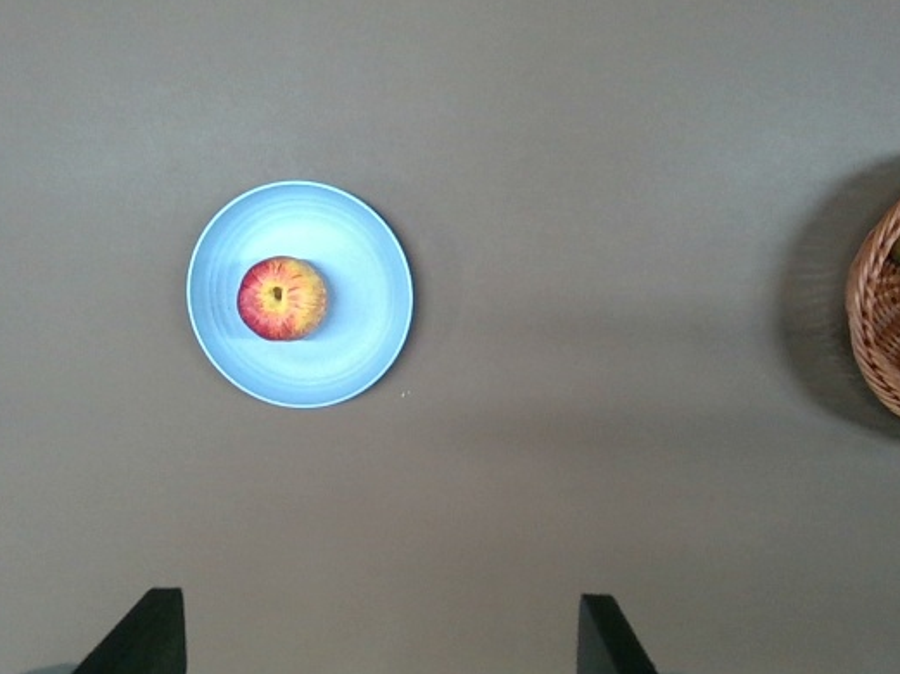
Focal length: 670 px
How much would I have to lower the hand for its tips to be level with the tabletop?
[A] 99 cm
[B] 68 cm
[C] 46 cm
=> [C] 46 cm
